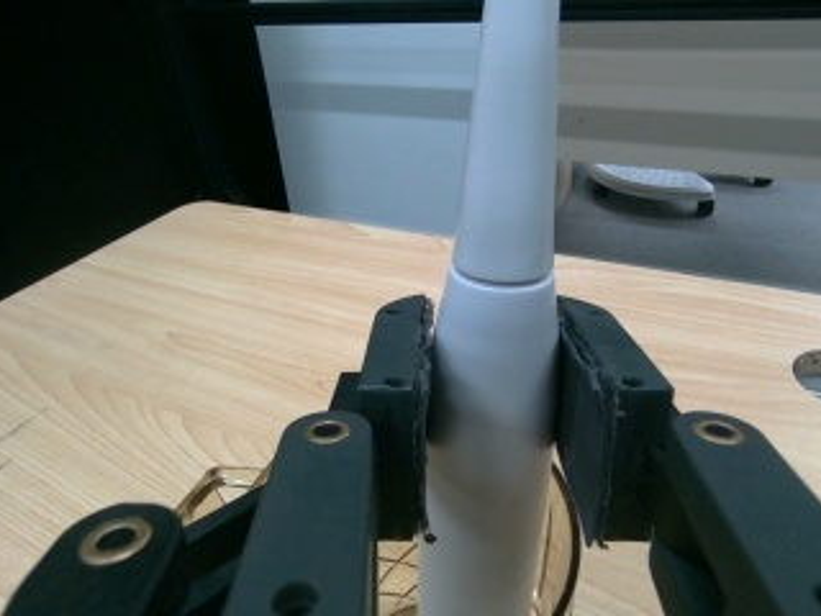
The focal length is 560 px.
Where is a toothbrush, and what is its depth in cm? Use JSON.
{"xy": [496, 334], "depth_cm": 8.8}
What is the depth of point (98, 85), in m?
1.165
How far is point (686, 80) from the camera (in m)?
1.112
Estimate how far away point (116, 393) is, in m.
0.317
